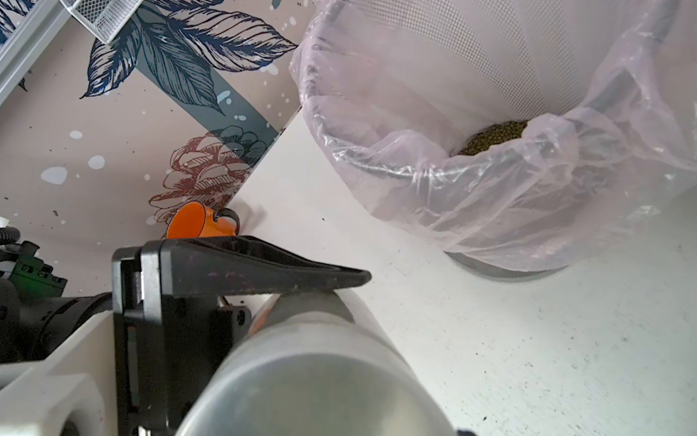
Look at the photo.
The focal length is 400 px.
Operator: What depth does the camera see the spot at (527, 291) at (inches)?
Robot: The depth is 17.6 inches.
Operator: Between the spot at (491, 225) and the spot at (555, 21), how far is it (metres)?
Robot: That's roughly 0.201 metres.
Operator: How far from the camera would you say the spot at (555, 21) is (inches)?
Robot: Roughly 14.4 inches from the viewpoint.
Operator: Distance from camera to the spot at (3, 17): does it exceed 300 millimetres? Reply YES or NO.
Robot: YES
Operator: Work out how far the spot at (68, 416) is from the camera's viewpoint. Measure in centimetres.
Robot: 9.2 centimetres or so.
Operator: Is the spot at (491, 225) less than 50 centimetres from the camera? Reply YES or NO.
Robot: YES
